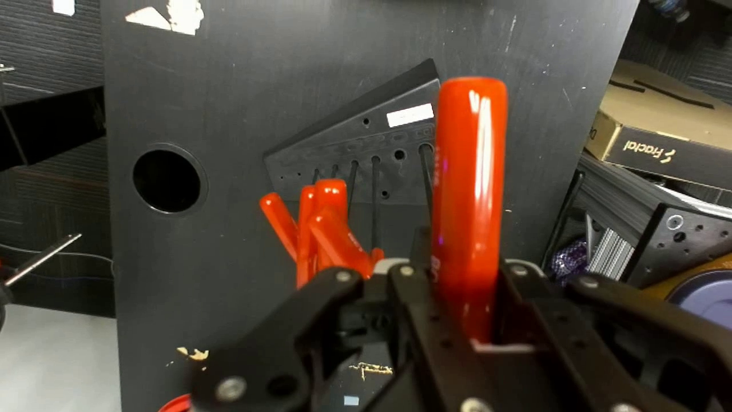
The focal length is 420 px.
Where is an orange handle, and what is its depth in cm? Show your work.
Location: (472, 189)
Edges: (431, 208), (501, 211)
Span in pixels = √((501 - 431)² + (211 - 208)²) = 70 px
Physical span ≈ 2.1 cm
Depth = focal length × physical span / span in pixels = 420 × 2.1 / 70 = 12.6 cm
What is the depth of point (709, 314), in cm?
35.1
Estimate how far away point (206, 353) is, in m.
0.55
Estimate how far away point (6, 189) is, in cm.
127.1
